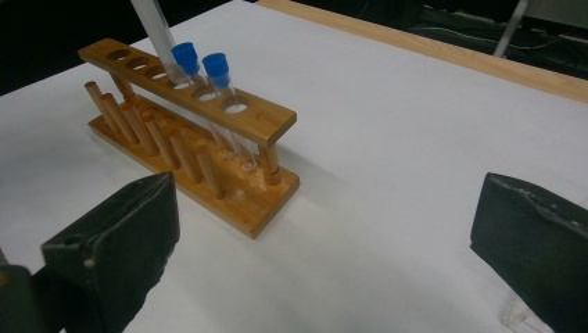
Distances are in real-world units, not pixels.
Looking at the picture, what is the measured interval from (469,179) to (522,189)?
234 mm

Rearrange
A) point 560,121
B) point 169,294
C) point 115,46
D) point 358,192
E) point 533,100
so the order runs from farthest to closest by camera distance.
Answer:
1. point 533,100
2. point 560,121
3. point 115,46
4. point 358,192
5. point 169,294

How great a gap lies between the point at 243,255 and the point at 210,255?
26mm

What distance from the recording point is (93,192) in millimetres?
284

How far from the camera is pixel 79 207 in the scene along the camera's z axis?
272 millimetres

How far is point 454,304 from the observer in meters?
0.205

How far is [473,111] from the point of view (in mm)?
343

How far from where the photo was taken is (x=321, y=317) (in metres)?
0.203

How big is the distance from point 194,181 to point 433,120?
26.1 centimetres

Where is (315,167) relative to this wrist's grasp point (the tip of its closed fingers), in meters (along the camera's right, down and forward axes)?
(0.012, -0.005, 0.182)

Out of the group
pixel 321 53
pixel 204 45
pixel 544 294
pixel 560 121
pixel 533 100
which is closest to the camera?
pixel 544 294

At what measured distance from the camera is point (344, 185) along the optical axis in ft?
0.913

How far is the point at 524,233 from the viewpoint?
6.8cm

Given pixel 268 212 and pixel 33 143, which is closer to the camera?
pixel 268 212

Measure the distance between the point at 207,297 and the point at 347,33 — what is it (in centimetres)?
43.8

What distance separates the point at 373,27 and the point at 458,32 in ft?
5.162

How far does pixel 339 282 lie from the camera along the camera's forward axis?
0.218 meters

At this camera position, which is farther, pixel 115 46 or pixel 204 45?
pixel 204 45

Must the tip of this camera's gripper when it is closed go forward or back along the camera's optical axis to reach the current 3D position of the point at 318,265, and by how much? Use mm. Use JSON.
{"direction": "forward", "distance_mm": 115}

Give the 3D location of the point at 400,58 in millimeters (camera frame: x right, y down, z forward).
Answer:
(151, -152, 427)

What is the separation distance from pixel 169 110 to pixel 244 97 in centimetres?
15.7

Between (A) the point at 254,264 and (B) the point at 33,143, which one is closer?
(A) the point at 254,264

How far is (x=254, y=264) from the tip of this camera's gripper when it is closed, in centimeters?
14.1

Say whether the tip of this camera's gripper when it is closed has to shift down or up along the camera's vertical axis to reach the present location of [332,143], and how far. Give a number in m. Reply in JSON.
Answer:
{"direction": "up", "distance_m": 0.030}

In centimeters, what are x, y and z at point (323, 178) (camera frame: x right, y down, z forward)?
(2.8, 1.2, 28.5)

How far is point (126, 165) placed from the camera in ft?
1.003

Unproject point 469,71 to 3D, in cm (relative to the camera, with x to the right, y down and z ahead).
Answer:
(23.5, -12.7, 40.1)
